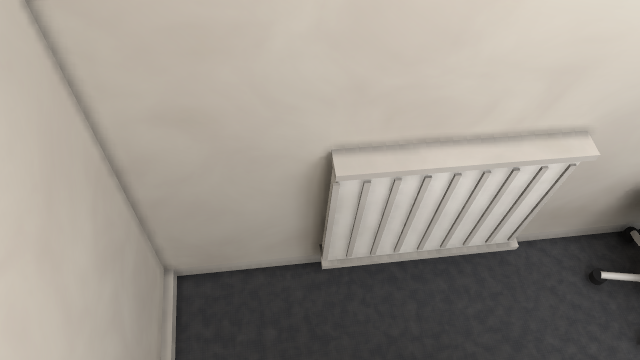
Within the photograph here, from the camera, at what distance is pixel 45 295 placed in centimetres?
97.0

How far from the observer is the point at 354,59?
1237mm

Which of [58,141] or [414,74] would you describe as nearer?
[58,141]

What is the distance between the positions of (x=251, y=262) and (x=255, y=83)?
43.05 inches

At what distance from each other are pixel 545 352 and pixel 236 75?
1.741 meters

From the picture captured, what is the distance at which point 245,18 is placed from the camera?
1090 mm

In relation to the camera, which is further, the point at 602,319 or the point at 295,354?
the point at 602,319

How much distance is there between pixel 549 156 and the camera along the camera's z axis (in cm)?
157.6

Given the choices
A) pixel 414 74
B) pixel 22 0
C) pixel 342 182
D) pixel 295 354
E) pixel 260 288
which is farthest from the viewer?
pixel 260 288

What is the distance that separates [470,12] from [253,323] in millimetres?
1494

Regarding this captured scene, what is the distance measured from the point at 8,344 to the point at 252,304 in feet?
4.433

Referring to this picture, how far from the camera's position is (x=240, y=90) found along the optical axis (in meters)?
1.274

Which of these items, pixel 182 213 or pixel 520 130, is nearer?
pixel 520 130

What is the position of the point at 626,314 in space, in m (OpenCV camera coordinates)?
(1.357, 0.595, 2.197)

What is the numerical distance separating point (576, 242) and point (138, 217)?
198.2cm

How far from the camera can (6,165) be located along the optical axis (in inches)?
33.87

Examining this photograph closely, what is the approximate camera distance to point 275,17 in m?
1.099

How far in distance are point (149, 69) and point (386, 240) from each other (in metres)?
1.150

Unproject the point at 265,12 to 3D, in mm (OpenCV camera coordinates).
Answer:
(-119, -366, 1084)

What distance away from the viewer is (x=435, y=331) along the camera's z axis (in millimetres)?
2107

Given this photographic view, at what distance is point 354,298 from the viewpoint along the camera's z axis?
7.108 feet

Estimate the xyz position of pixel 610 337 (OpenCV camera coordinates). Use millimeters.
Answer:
(1250, 678, 2136)

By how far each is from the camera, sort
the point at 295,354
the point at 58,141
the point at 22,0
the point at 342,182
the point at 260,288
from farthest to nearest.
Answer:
the point at 260,288, the point at 295,354, the point at 342,182, the point at 58,141, the point at 22,0
